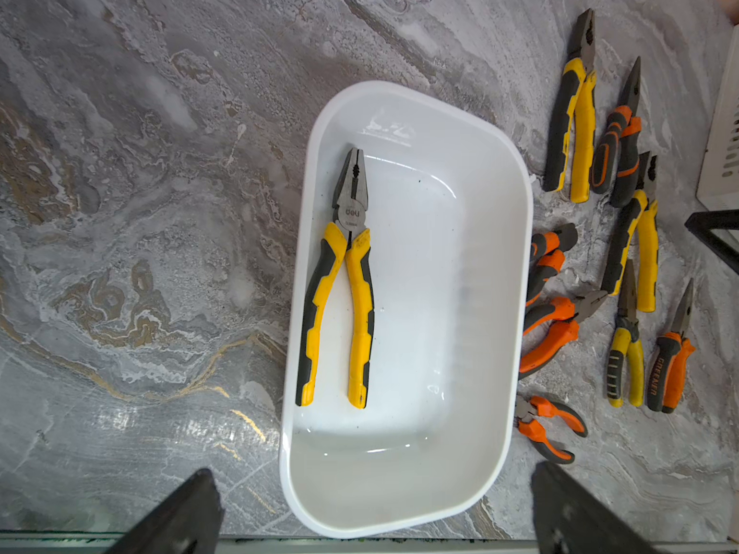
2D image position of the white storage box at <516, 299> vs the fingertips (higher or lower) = higher
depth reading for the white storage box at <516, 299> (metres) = 0.227
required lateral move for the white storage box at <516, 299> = right
